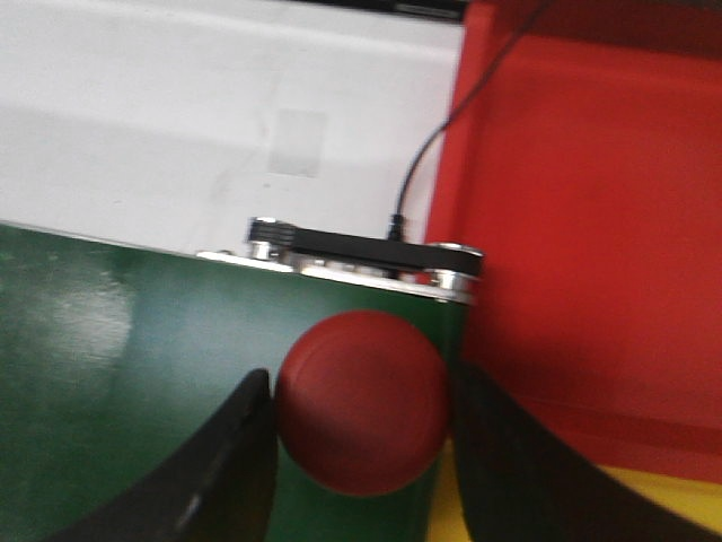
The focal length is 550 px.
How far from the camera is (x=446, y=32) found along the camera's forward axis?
0.342 m

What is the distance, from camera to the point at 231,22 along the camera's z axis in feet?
1.148

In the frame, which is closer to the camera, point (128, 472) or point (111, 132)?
point (128, 472)

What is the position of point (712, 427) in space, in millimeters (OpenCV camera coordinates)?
(187, 89, 295)

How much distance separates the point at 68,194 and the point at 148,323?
133 mm

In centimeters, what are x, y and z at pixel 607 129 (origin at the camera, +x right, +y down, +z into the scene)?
(14.5, -7.4, 32.5)

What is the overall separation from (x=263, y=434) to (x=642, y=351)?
26.8cm

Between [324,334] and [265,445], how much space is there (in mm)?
25

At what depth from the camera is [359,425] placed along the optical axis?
4.18 inches

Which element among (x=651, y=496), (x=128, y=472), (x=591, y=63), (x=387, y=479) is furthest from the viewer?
(x=591, y=63)

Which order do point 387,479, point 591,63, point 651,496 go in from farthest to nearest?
point 591,63 → point 651,496 → point 387,479

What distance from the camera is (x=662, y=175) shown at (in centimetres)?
31.9

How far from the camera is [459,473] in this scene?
0.108 metres

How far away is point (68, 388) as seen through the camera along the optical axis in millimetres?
249

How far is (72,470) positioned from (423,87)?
0.271m

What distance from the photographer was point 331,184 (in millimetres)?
328

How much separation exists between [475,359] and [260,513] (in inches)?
8.86

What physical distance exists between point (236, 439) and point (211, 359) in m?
0.170

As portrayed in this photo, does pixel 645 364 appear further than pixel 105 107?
No

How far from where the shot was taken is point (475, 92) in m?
0.302

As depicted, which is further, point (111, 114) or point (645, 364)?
point (111, 114)

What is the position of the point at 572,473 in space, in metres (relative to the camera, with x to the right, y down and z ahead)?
(0.028, 0.028, 0.074)

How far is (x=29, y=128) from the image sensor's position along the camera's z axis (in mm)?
343
